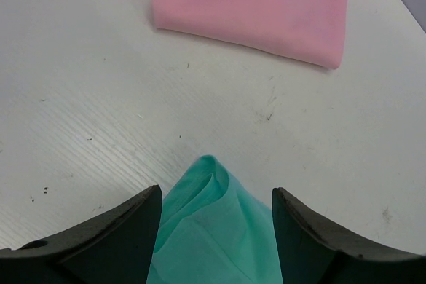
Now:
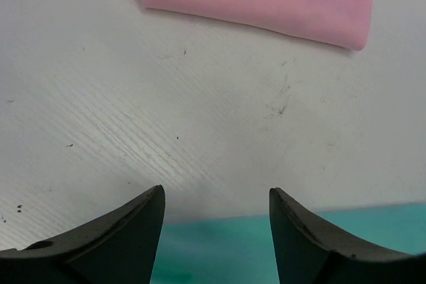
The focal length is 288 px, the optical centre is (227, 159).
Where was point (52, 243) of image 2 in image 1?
on the gripper
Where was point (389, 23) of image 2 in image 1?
[361, 48]
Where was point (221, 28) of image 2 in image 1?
[219, 46]
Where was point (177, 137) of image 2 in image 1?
[179, 136]
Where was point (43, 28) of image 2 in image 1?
[72, 41]
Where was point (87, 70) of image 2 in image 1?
[106, 77]
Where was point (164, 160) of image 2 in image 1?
[168, 155]
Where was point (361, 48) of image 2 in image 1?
[337, 67]
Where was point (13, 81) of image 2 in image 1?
[45, 84]
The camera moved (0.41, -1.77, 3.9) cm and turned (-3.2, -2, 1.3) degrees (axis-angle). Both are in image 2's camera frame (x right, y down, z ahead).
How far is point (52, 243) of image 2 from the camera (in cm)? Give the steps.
In image 1: it moves with the camera, so can't triangulate
Depth by eye ≈ 7.5 cm
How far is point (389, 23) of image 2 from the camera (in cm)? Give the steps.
In image 1: (361, 48)
Lens distortion: small
Corrected for the turn = (361, 48) rotated by (3.2, 2, -1.3) degrees = (374, 24)
Shift in x = 374 - 389 = -15 px
Pixels from centre = 374 - 227 = 147 px
Depth = (focal length * move right - pixels from centre * move ahead) / shift = (288 * 0.41 - 147 * 3.9) / (-15) = (118.08 - 573.3) / (-15) = -455.22 / (-15) = 30.3 cm
